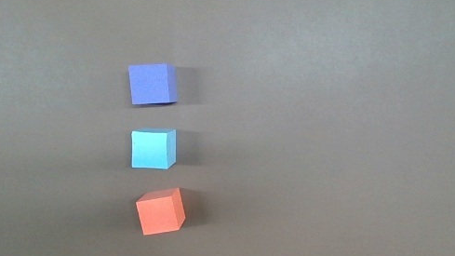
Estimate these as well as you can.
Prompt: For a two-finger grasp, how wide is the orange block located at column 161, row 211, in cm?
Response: Around 7.6 centimeters

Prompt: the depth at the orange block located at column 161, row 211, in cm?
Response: Around 60.7 centimeters

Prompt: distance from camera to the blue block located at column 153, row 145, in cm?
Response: Around 58.3 centimeters

